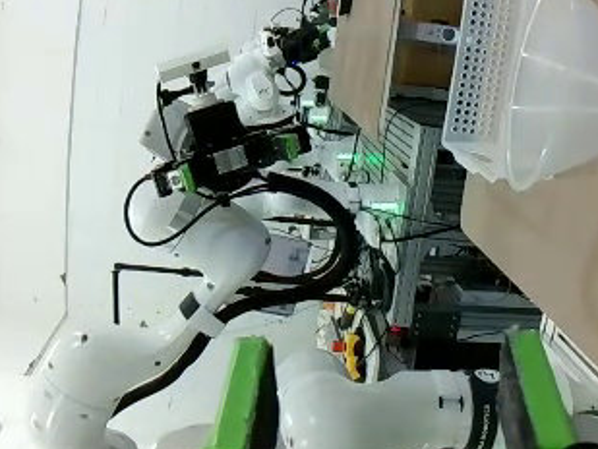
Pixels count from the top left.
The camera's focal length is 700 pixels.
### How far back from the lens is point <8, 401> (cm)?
Close to 371.5 centimeters.

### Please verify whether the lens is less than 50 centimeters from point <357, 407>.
No.

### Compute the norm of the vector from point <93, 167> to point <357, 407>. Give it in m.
Roughly 3.640 meters in a straight line.

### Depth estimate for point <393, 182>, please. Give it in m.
About 2.057 meters.

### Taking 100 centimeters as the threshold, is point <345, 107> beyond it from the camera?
Yes.

